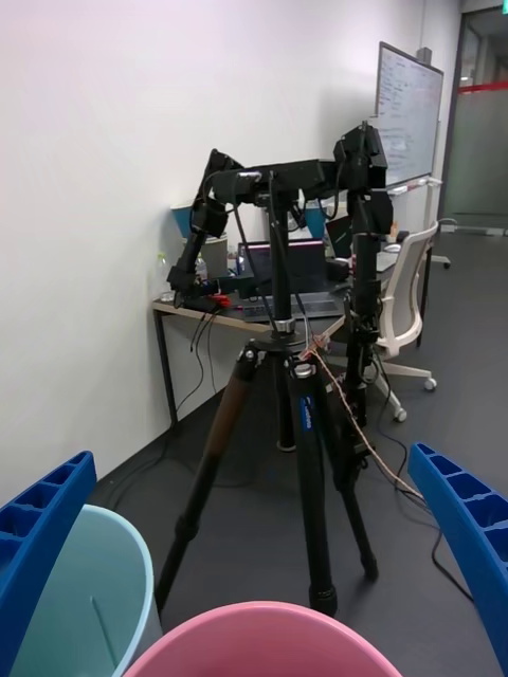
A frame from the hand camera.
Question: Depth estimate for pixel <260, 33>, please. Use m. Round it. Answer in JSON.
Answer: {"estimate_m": 2.0}

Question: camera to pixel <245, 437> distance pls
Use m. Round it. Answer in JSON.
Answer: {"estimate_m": 2.0}

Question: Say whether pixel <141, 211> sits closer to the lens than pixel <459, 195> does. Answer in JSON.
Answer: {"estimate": true}

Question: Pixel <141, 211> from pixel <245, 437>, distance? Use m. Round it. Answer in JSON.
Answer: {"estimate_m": 1.1}

